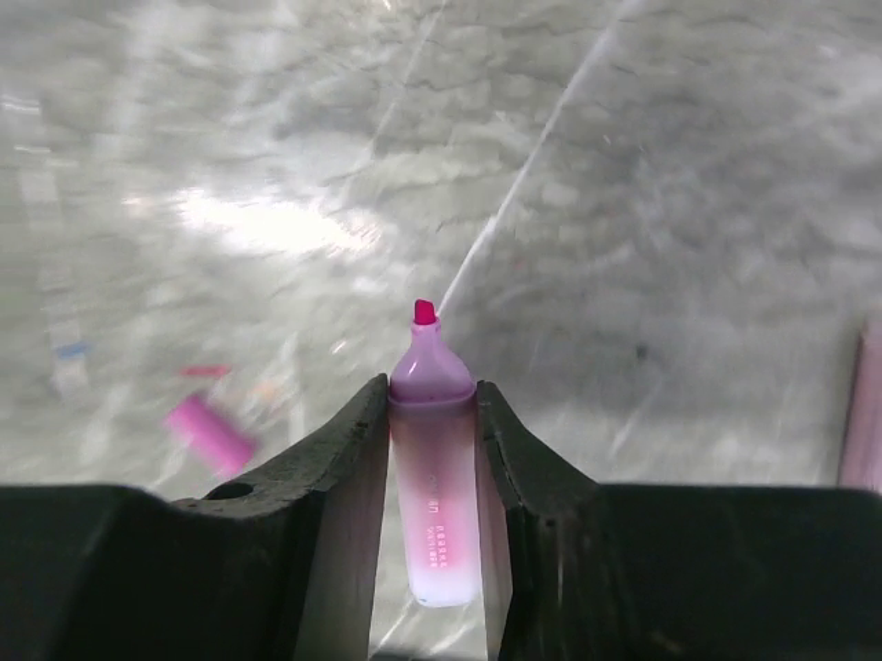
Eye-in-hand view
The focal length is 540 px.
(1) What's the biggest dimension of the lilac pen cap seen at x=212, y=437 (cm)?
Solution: ~3.0 centimetres
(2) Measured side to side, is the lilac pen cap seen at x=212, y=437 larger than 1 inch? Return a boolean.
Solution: False
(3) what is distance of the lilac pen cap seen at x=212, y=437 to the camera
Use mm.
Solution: ~186 millimetres
